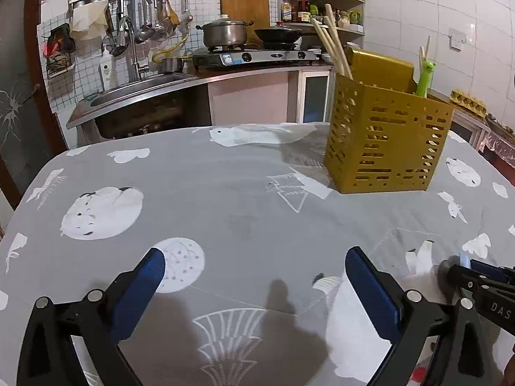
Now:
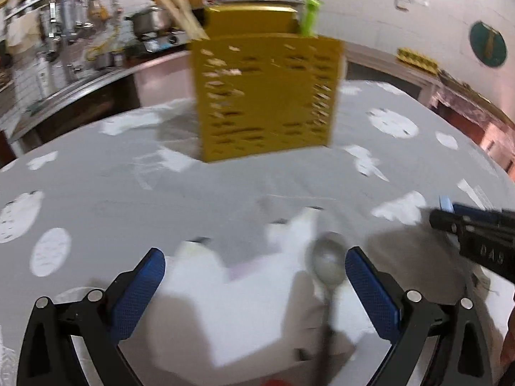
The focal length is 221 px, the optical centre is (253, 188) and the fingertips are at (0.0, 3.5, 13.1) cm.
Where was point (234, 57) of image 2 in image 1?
[391, 108]
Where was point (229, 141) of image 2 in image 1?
[366, 178]
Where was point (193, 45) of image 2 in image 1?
[364, 89]
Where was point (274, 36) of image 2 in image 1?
[419, 97]
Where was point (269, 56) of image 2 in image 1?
[413, 113]
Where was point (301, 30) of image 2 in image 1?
[418, 87]
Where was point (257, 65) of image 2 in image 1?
[404, 118]
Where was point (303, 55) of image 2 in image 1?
[432, 116]
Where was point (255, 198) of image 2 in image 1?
[391, 230]
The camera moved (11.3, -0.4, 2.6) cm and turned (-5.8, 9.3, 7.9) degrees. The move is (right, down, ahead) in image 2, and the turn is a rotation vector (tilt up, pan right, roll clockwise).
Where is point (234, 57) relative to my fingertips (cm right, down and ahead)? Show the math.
In image 1: (391, 108)
Lens distortion: too large to triangulate
Depth ≈ 16.6 cm
Right of the camera ≈ -1.7 cm
Down from the camera ≈ -11.3 cm
From the fingertips = (right, down, depth) - fingertips = (-1.7, -11.3, 16.6) - (0.0, 3.5, 13.1) = (-1.7, -14.8, 3.5) cm
Between the fingers? no
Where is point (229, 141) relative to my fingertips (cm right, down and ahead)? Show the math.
In image 1: (366, 178)
Lens distortion: too large to triangulate
Depth ≈ 22.5 cm
Right of the camera = (x - centre x) × depth / focal length = (229 - 253) × 22.5 / 221 = -2.4 cm
Down from the camera = (y - centre y) × depth / focal length = (141 - 188) × 22.5 / 221 = -4.8 cm
From the fingertips = (right, down, depth) - fingertips = (-2.4, -4.8, 22.5) - (0.0, 3.5, 13.1) = (-2.4, -8.3, 9.4) cm
Between the fingers? no
